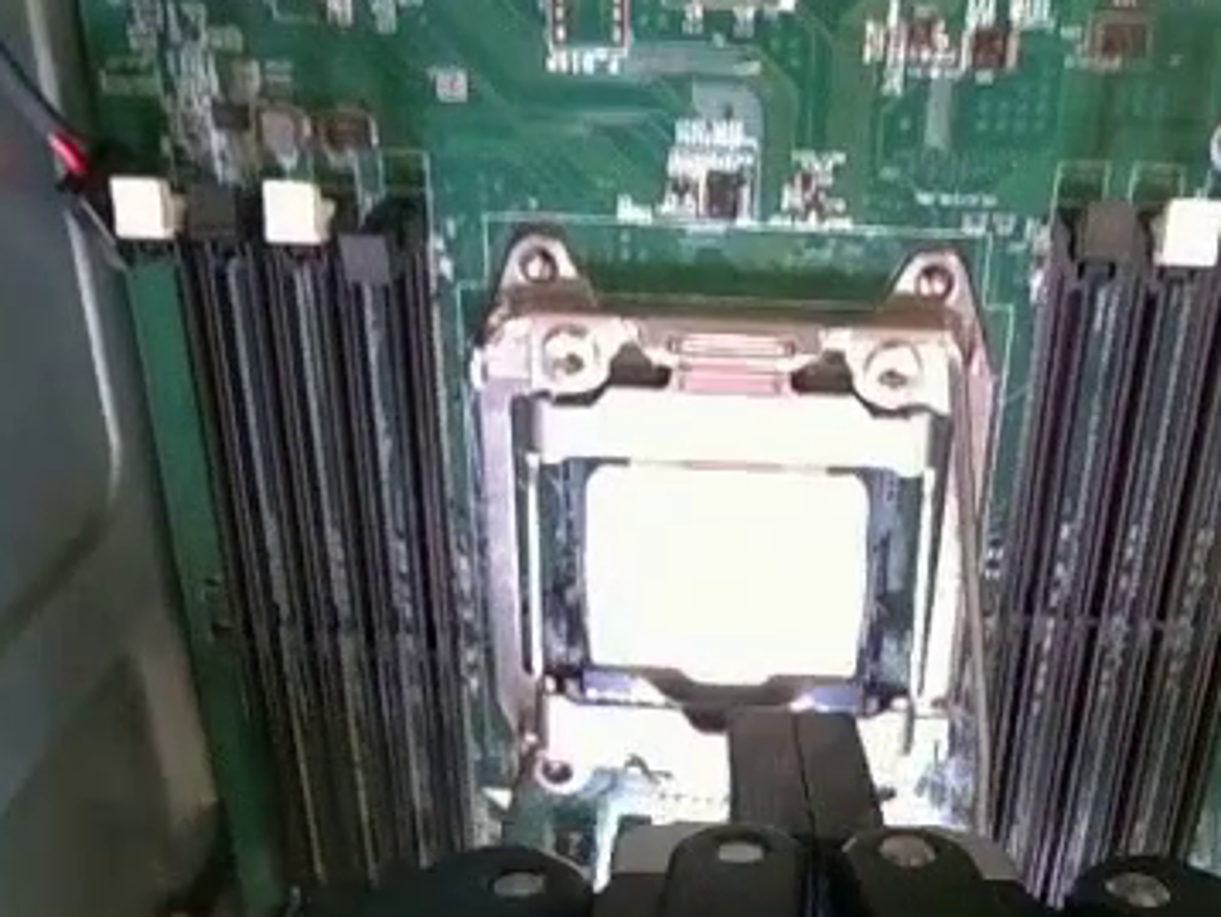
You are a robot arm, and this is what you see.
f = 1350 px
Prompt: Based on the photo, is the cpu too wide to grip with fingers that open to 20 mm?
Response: Yes

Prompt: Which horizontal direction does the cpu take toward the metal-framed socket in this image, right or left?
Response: left

